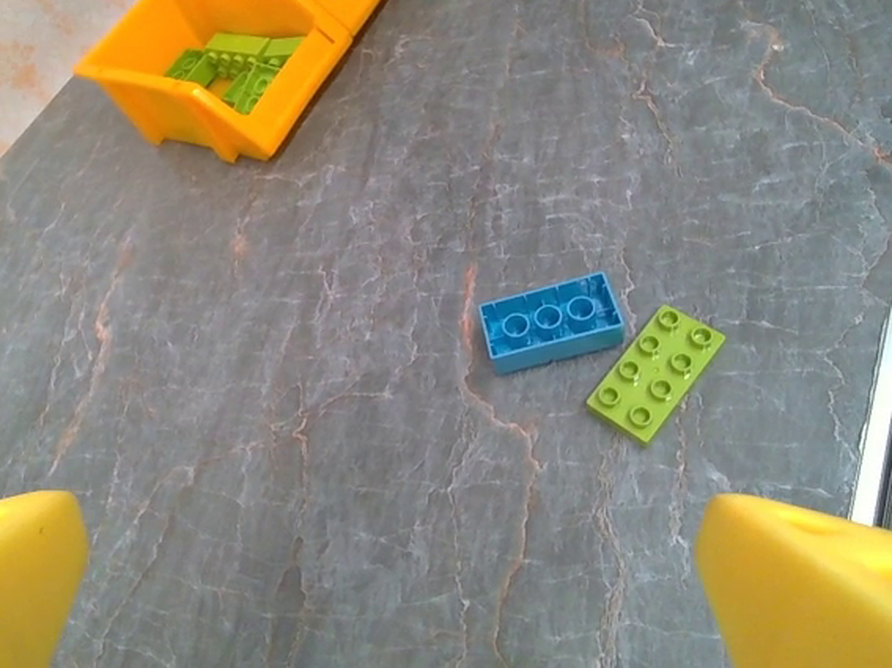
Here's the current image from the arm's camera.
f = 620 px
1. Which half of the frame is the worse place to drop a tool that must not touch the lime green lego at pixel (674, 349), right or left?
right
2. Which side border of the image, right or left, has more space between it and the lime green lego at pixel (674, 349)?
left
